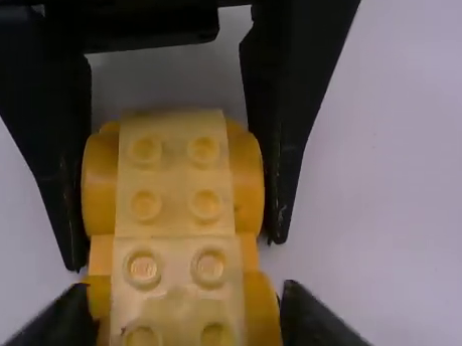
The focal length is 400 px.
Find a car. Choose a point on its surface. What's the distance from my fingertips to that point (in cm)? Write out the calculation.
Where the fingertips would meet: at (187, 304), depth ≈ 9.5 cm
Car: at (175, 177), depth ≈ 10.9 cm
Forward = object depth - fingertip depth = 10.9 - 9.5 = 1.4 cm
Right of the fingertips ≈ -0.3 cm
Down from the fingertips ≈ -3.0 cm
Straight-line distance = sqrt(forward^2 + right^2 + down^2) = sqrt(1.4^2 + (-0.3)^2 + (-3.0)^2) = 3.3 cm
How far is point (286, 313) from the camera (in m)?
0.087
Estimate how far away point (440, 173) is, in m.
0.156
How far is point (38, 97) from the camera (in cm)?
10.1
